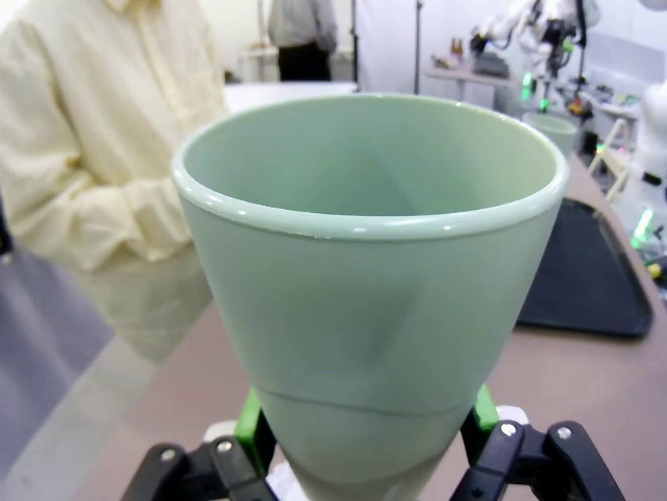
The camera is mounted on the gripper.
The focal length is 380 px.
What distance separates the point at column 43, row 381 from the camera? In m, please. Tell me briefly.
Estimated at 1.271 metres.
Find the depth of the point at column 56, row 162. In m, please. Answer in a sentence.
The camera is 0.400 metres from the point at column 56, row 162.
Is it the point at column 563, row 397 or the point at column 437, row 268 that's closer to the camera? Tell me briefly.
The point at column 437, row 268.
